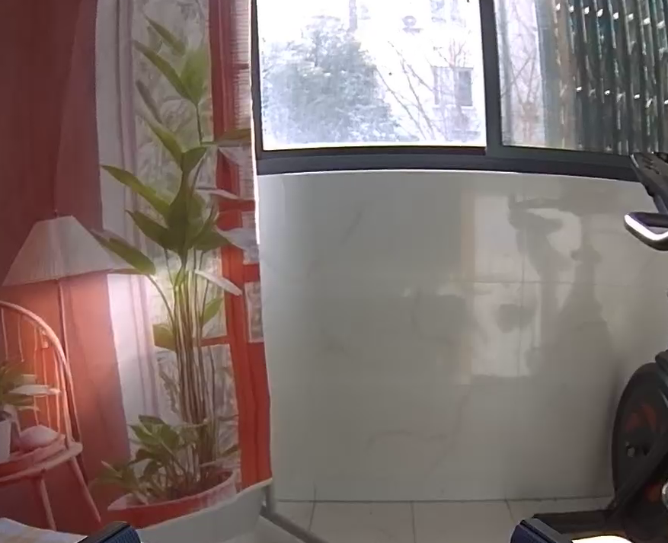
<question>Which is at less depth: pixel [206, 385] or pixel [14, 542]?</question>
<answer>Pixel [14, 542]</answer>
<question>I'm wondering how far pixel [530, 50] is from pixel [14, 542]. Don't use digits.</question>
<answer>Six feet</answer>
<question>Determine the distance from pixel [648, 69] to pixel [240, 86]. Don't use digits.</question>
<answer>Four feet</answer>
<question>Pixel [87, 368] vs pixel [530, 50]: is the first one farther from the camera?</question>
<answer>No</answer>
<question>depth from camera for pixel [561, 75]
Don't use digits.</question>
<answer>Five feet</answer>
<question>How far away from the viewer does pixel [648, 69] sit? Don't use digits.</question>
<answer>Five feet</answer>
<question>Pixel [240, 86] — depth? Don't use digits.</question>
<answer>Four feet</answer>
